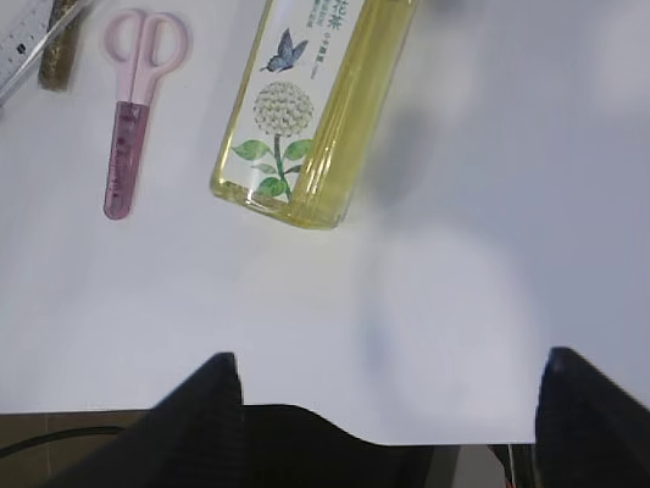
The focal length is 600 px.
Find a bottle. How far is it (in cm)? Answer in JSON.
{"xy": [332, 32], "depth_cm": 26.9}
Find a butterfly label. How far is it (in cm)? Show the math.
Location: (301, 44)
Endpoints: (252, 62), (332, 88)
Span in the image = sqrt((332 - 252)^2 + (88 - 62)^2) = 84 px
Real span ≈ 4.1 cm
Distance = focal length * real span / span in the image = 600 * 4.1 / 84 = 29.3 cm
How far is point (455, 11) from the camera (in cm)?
31.8
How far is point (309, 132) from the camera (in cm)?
27.2
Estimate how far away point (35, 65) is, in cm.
36.6
